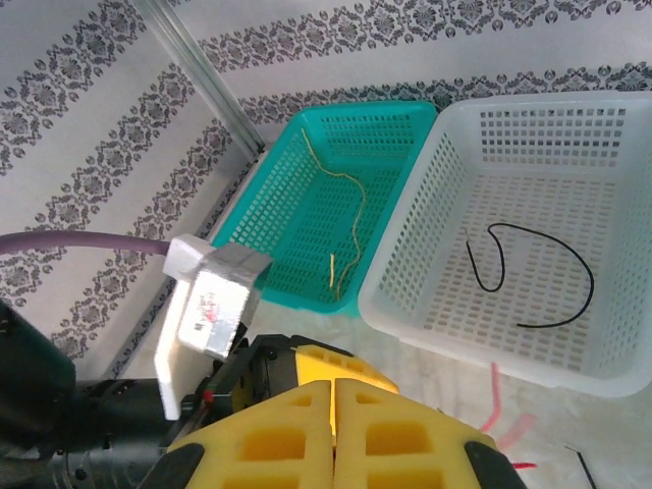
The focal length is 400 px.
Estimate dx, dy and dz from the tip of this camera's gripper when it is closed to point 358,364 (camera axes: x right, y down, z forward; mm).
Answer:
(18, 32, 141)

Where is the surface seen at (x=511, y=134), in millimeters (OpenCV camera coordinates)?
(252, -154, 540)

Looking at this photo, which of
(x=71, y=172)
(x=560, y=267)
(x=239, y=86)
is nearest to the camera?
(x=560, y=267)

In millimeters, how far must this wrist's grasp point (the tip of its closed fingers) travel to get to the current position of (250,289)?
77

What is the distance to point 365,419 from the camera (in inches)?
2.81

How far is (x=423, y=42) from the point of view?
55.9cm

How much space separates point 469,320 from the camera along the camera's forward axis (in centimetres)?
48.1

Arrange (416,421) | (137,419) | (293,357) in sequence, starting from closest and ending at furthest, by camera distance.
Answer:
(416,421) < (137,419) < (293,357)

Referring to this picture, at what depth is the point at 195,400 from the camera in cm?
17.7

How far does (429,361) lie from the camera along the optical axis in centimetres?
48.0

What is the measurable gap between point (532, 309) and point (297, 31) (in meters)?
0.530

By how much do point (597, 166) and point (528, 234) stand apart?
12.7cm

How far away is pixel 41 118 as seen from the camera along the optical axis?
23.13 inches

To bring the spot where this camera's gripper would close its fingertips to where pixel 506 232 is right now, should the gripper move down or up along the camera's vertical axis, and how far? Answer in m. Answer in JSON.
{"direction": "up", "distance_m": 0.056}

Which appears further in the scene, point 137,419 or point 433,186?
point 433,186

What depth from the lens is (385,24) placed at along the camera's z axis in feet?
1.843

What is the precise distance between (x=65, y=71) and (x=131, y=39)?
5.19 inches

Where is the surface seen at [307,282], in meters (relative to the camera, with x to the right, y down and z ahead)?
(-0.029, 0.052, 0.617)

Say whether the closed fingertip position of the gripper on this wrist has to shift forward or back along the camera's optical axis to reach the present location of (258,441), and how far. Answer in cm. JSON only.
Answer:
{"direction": "back", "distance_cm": 2.3}

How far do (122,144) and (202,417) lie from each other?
653mm

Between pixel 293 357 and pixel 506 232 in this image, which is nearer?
pixel 293 357

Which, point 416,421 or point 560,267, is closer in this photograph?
point 416,421

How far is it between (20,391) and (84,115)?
0.612 metres

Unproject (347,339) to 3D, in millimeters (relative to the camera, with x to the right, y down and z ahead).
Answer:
(29, 122, 539)

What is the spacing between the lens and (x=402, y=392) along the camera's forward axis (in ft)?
1.548

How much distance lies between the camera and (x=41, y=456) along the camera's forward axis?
17.2 centimetres

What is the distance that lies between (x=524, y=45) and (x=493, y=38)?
3.9 cm
